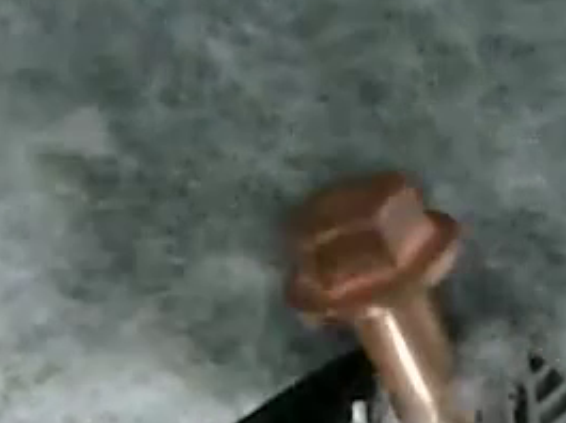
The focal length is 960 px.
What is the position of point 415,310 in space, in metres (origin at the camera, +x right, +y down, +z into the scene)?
(0.016, 0.012, 0.113)

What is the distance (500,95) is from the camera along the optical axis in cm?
11.3

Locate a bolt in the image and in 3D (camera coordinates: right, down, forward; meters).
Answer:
(370,246), at (0.010, 0.004, 0.111)

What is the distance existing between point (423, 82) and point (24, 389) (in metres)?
0.07

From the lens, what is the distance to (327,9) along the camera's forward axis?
11.2 centimetres

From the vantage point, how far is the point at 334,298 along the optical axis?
0.371 feet

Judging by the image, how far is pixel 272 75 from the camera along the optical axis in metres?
0.12

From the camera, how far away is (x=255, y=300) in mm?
126

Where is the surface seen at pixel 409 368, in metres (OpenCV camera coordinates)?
(0.015, 0.019, 0.116)

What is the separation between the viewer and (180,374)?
0.423 ft

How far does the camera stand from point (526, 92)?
11.3 centimetres

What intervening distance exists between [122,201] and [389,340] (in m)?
0.04

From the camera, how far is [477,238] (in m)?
0.12

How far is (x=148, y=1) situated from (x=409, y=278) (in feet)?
0.15
